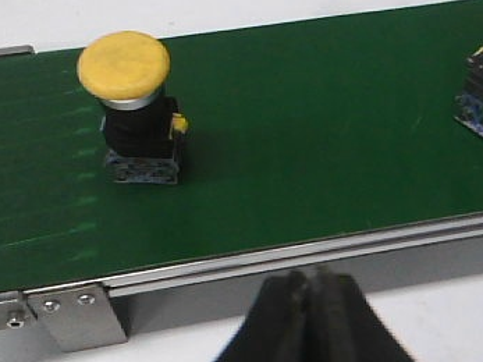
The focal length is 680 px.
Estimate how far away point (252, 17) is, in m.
0.510
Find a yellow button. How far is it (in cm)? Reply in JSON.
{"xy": [125, 66], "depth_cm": 28.6}
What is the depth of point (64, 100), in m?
0.372
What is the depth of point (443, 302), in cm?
38.5
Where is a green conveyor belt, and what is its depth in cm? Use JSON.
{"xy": [326, 135], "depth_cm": 36.2}
